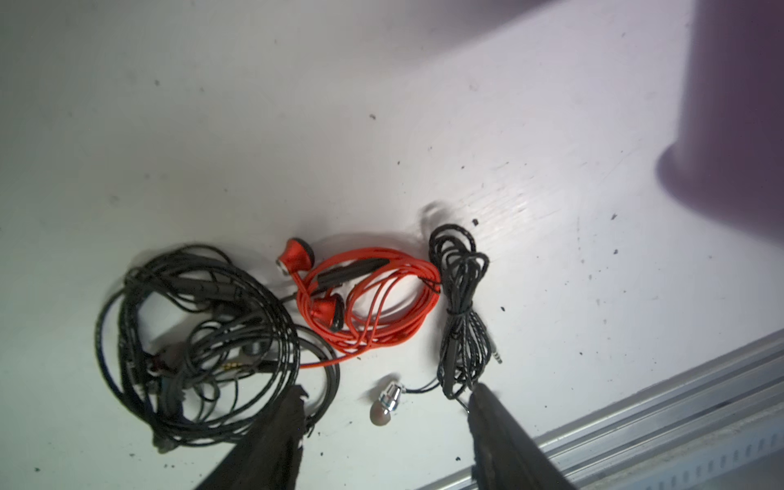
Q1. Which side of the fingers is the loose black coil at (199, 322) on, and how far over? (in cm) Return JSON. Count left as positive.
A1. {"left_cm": 9.0}

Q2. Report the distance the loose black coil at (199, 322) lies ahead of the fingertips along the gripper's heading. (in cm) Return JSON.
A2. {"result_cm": 3.9}

